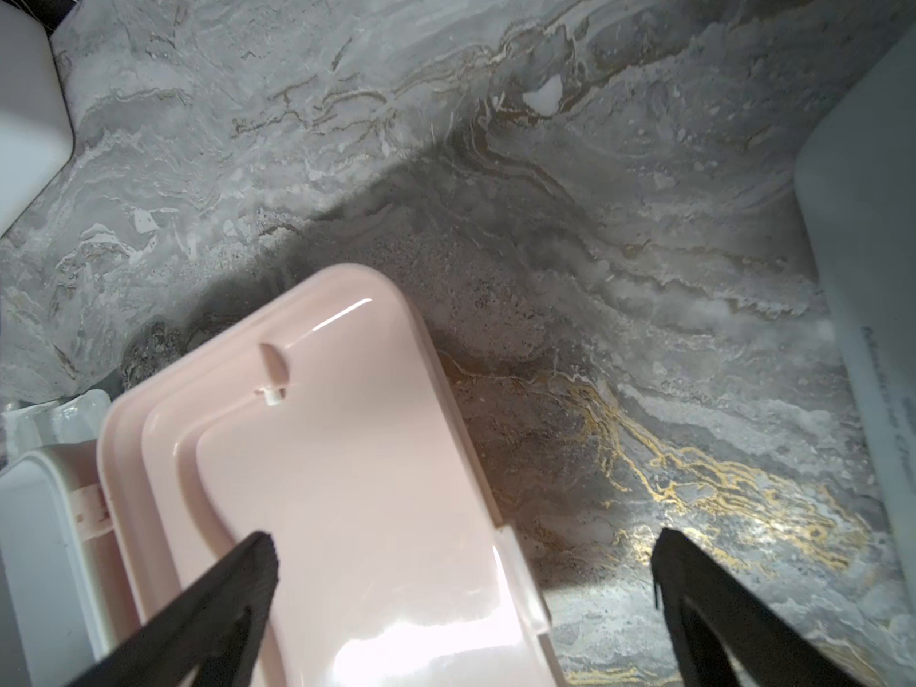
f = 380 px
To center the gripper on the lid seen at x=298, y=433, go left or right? Left
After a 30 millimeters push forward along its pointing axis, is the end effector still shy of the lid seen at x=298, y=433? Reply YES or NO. YES
